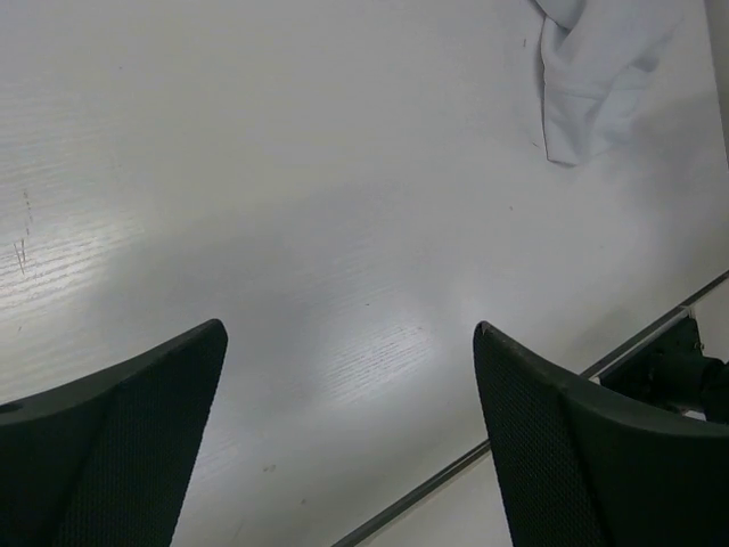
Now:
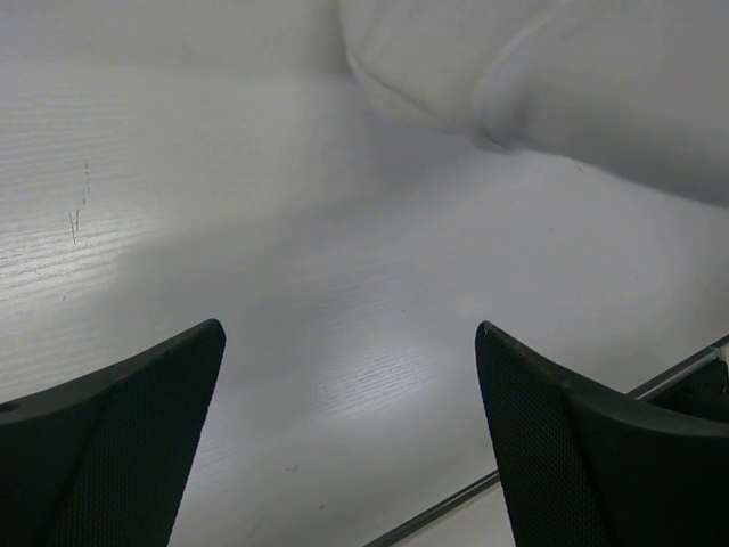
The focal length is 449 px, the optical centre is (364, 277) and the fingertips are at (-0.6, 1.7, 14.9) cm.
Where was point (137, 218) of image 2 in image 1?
[86, 241]
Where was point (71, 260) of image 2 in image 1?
[21, 291]
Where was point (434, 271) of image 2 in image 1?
[411, 258]
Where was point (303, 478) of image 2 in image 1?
[288, 473]
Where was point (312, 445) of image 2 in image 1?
[299, 439]
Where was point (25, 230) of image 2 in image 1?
out of view
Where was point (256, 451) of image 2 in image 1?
[239, 453]
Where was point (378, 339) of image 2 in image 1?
[361, 326]
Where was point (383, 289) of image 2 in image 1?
[362, 278]
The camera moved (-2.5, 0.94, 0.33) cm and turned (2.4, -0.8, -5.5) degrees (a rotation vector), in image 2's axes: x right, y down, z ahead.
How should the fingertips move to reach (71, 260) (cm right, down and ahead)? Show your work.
Same point in image 1: (21, 291)
Lens distortion: small
Corrected for the turn = (21, 291) rotated by (-2.4, 0.8, 5.5) degrees = (30, 277)
Shift in x = 30 − 71 = -41 px
Pixels from centre = 30 − 364 = -334 px
Depth = (focal length × move right − pixels from centre × move ahead) / shift = (449 × (-2.5) − (-334) × 0.33) / (-41) = (-1122.5 − (-110.22)) / (-41) = -1012.28 / (-41) = 24.7 cm
Right of the camera ≈ -16.4 cm
Down from the camera ≈ -1.0 cm
From the fingertips = (right, down, depth) − fingertips = (-16.4, -1.0, 24.7) − (-0.6, 1.7, 14.9) = (-15.8, -2.7, 9.8) cm
Between the fingers? no
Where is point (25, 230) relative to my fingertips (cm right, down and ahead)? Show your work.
Same point in image 1: out of view, so can't triangulate
Depth by eye ≈ 23.7 cm
Right of the camera ≈ -18.2 cm
Down from the camera ≈ -2.5 cm
From the fingertips = (right, down, depth) − fingertips = (-18.2, -2.5, 23.7) − (-0.6, 1.7, 14.9) = (-17.6, -4.2, 8.8) cm
Between the fingers? no
